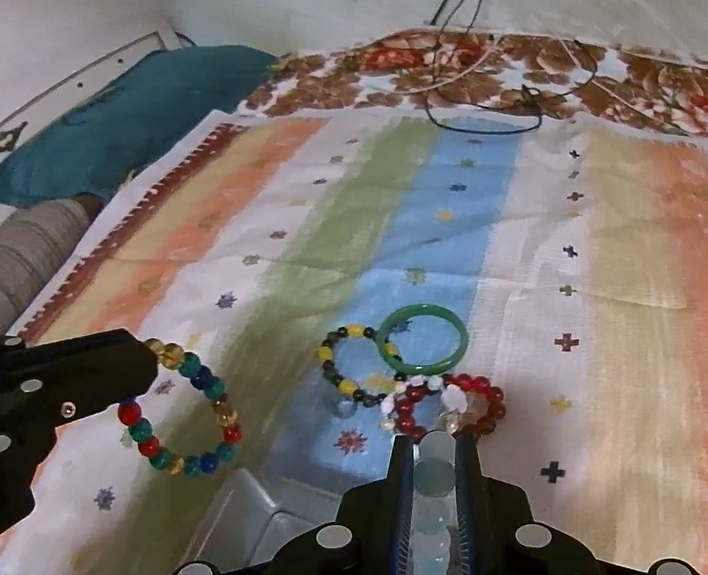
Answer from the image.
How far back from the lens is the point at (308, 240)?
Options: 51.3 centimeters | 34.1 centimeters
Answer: 51.3 centimeters
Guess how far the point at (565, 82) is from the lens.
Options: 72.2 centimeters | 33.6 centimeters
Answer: 72.2 centimeters
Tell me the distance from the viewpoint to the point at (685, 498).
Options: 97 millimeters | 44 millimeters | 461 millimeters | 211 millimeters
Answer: 211 millimeters
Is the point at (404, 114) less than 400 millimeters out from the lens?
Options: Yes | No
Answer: No
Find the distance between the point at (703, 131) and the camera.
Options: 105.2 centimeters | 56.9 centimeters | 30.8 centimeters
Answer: 56.9 centimeters
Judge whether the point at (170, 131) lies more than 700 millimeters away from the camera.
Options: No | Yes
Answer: Yes
